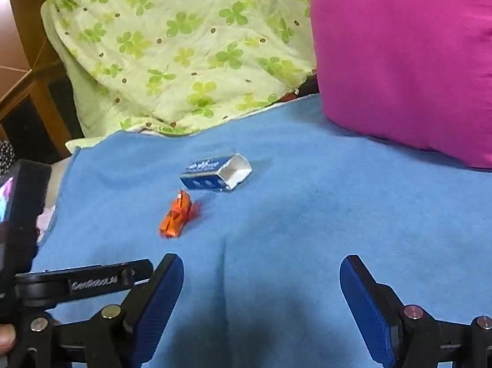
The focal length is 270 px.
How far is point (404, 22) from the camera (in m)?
0.235
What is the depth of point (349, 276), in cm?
10.4
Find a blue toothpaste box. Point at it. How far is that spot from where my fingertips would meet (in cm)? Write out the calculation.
Where the fingertips would meet: pixel (261, 258), depth ≈ 12.9 cm
Blue toothpaste box: pixel (216, 173), depth ≈ 36.4 cm
Forward = object depth − fingertip depth = 36.4 − 12.9 = 23.5 cm
Right of the fingertips ≈ -5.9 cm
Down from the fingertips ≈ -5.1 cm
Straight-line distance = √(forward² + right² + down²) = √(23.5² + (-5.9)² + (-5.1)²) = 24.8 cm
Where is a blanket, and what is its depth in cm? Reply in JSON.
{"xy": [177, 25], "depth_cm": 80.8}
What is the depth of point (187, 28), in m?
0.815
